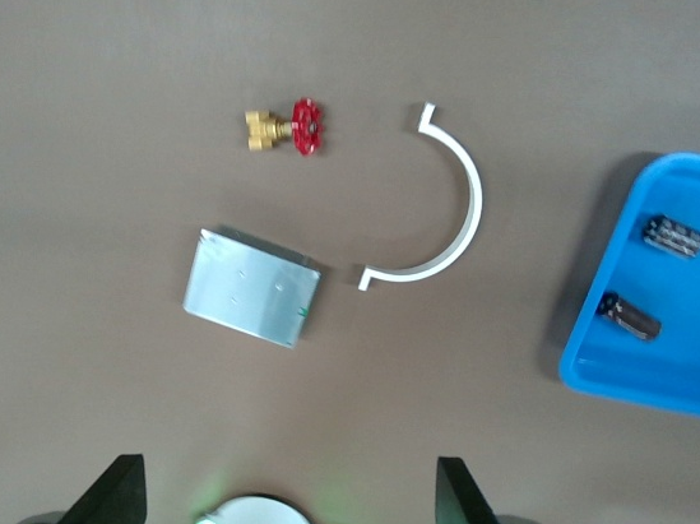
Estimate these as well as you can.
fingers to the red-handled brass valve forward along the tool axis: 33.3 centimeters
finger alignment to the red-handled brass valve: Left by 4.2 centimeters and up by 19.7 centimeters
